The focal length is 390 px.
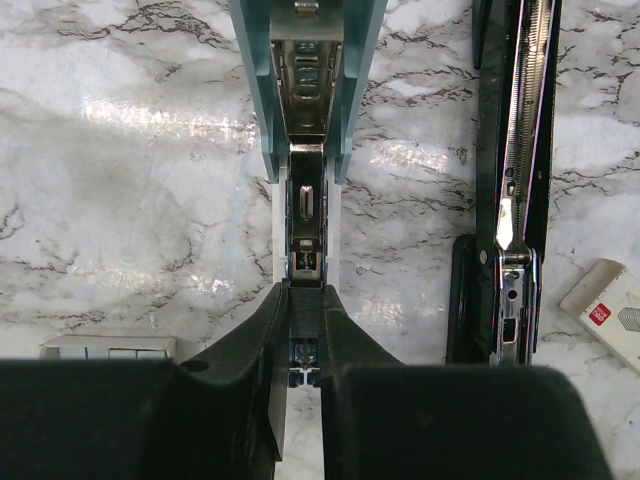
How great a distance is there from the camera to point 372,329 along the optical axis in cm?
19.0

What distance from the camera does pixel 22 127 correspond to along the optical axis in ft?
0.549

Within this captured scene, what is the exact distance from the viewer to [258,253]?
0.181m

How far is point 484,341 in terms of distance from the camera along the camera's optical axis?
16.9 centimetres

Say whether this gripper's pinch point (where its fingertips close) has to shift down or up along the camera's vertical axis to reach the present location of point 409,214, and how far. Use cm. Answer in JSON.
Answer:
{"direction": "up", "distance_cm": 3.3}

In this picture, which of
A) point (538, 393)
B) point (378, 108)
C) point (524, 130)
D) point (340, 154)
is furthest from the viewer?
point (378, 108)

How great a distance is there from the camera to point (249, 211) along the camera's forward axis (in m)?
0.178

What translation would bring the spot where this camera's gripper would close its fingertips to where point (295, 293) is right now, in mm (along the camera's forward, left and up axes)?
(8, 5, -1)

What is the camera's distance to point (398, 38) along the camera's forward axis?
16.8 centimetres

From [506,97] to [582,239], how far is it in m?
0.085

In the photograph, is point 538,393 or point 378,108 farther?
point 378,108

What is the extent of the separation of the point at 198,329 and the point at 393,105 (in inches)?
5.38

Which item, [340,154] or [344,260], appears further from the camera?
[344,260]

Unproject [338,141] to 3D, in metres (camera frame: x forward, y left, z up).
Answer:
(0.124, -0.005, 0.033)

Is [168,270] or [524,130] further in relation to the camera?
[168,270]

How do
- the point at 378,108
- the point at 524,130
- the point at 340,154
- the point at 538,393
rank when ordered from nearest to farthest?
the point at 538,393
the point at 340,154
the point at 524,130
the point at 378,108

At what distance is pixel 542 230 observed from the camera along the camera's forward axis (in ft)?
0.519

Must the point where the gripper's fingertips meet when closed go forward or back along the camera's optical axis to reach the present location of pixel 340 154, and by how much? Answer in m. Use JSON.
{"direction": "back", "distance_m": 0.021}

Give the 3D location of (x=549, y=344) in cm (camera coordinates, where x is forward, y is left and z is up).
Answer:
(19.5, -11.4, -5.0)

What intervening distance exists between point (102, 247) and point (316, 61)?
5.74 inches

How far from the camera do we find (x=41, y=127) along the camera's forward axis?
168mm

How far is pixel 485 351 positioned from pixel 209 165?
14.6 cm

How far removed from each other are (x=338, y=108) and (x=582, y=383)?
0.193 m

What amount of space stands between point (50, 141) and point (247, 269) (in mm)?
102

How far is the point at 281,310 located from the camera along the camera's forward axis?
114 mm

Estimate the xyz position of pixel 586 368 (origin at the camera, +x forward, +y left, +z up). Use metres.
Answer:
(0.198, -0.135, -0.063)

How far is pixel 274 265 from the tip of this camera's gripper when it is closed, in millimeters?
29
